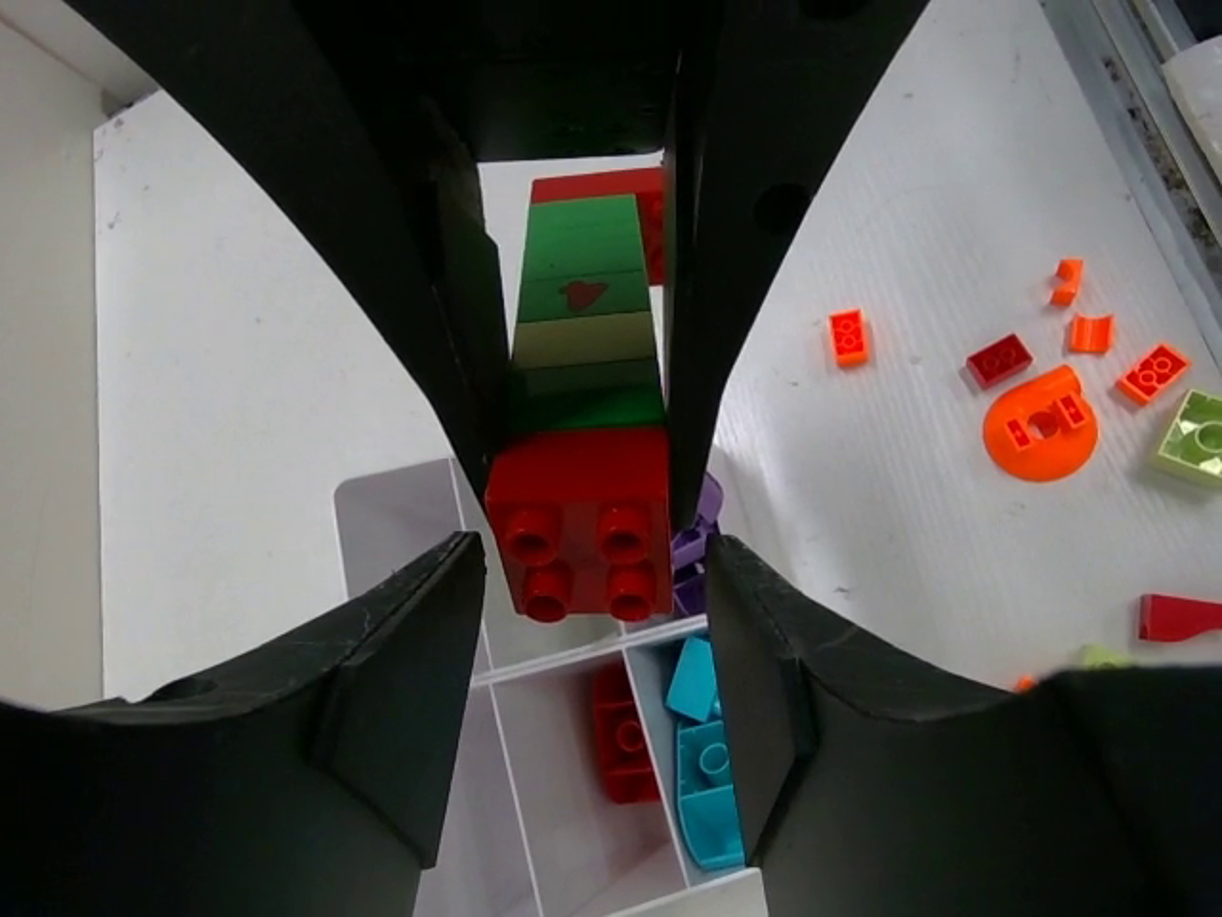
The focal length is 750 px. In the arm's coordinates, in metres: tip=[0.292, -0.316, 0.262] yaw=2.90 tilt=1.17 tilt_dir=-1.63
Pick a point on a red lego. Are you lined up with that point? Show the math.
Red lego: at (575, 501)
Spot straight below the gripper: (587, 550)
Gap right in the picture ≈ 0.007 m
Gap up in the picture ≈ 0.005 m
Picture right, in the arm's axes = (cos(yaw), sin(yaw)) = (cos(2.90), sin(2.90)) = (-0.971, 0.239)
Picture up, in the arm's axes = (-sin(yaw), cos(yaw)) = (-0.239, -0.971)
Move = gap right × picture right + gap up × picture up = 0.007 × (-0.971, 0.239) + 0.005 × (-0.239, -0.971) = (-0.008, -0.003) m
New position = tip + move = (0.292, -0.316) + (-0.008, -0.003) = (0.284, -0.319) m
Length of the move = √((-0.008)² + (-0.003)²) = 0.009 m
Lined up (within 0.02 m)? 0.009 < 0.02, so yes
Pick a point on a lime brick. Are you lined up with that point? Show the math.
Lime brick: at (1190, 449)
Spot straight below the gripper: (587, 550)
Gap right in the picture ≈ 0.170 m
Gap up in the picture ≈ 0.063 m
Picture right, in the arm's axes = (cos(yaw), sin(yaw)) = (cos(2.90), sin(2.90)) = (-0.971, 0.239)
Picture up, in the arm's axes = (-sin(yaw), cos(yaw)) = (-0.239, -0.971)
Move = gap right × picture right + gap up × picture up = 0.170 × (-0.971, 0.239) + 0.063 × (-0.239, -0.971) = (-0.180, -0.021) m
New position = tip + move = (0.292, -0.316) + (-0.180, -0.021) = (0.112, -0.337) m
Length of the move = √((-0.180)² + (-0.021)²) = 0.181 m
Lined up (within 0.02 m)? 0.181 ≥ 0.02, so no
